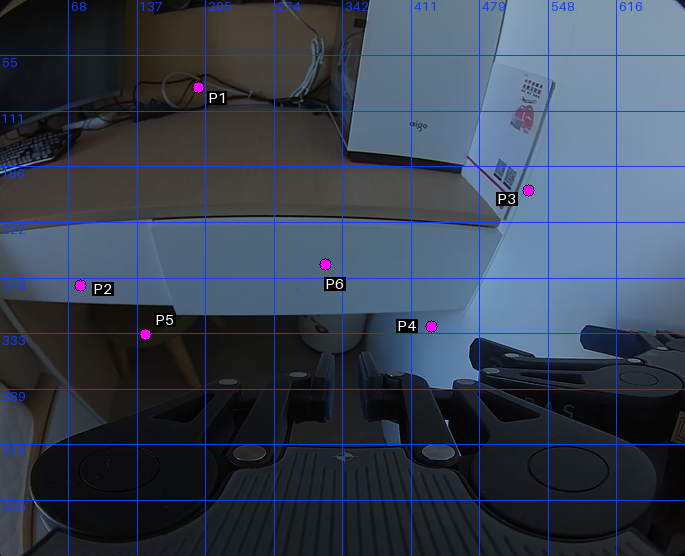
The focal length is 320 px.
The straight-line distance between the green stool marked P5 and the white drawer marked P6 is 58.7 cm.
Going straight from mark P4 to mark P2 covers 64.7 cm.
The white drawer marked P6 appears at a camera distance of 42.0 cm.
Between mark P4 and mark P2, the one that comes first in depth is mark P2.
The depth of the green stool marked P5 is 71.0 cm.
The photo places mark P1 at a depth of 63.9 cm.
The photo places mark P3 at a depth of 35.4 cm.
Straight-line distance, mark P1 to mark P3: 77.9 cm.
